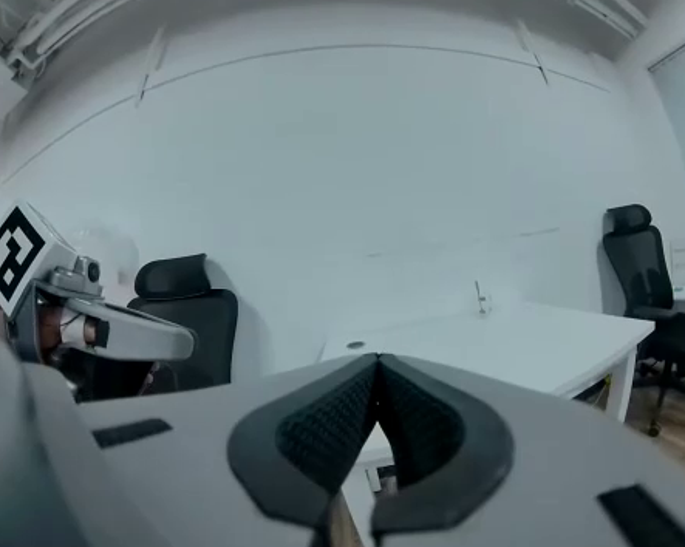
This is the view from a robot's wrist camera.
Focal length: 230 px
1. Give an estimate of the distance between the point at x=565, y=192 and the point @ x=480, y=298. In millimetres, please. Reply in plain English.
Just about 832 millimeters.
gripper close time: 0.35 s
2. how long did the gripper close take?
The gripper close took 0.35 s.
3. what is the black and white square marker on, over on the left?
It's on the white box-shaped part of the other gripper device.
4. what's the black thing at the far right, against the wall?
It's a black office chair with a headrest.
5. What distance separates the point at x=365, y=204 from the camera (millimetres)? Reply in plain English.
It's about 916 millimeters away.
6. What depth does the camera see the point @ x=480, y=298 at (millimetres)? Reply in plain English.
The depth is 804 millimeters.
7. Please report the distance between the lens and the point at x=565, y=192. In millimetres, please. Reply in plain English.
About 849 millimeters from the camera.
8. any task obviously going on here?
No clear task is visible; the gripper is just held up in an office room with its fingertips together.
